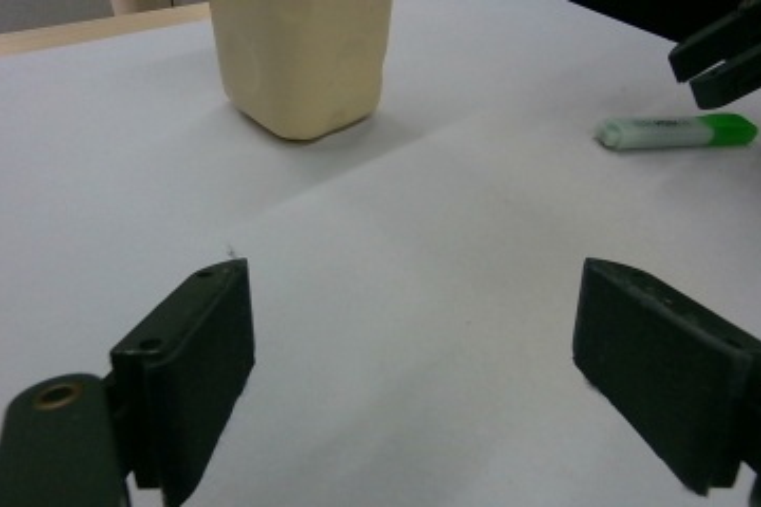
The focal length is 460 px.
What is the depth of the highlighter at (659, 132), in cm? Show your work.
True span ≈ 11.8 cm
Edges: (594, 135), (755, 128)
Apparent span = √((755 - 594)² + (135 - 128)²) = 161 px
Depth = focal length · true span / apparent span = 460 · 11.8 / 161 = 33.7 cm
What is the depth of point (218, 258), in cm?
21.4
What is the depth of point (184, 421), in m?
0.068
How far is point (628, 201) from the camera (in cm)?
27.7
